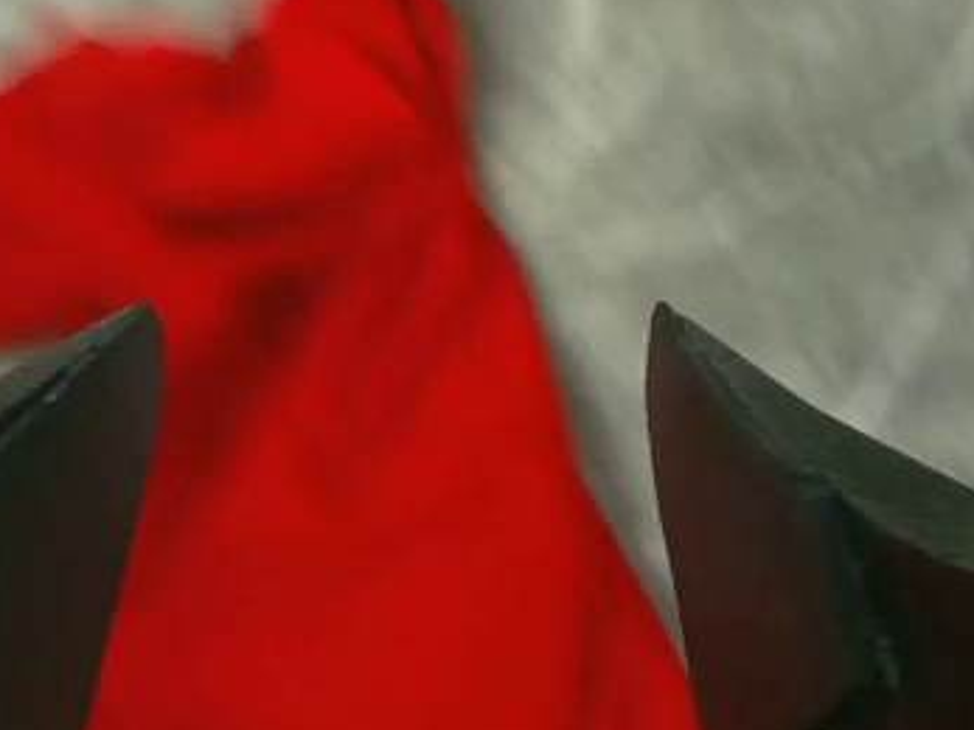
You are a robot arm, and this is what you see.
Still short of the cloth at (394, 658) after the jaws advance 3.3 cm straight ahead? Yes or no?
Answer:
No.
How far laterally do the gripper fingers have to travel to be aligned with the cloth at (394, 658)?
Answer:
Left 0.7 cm.
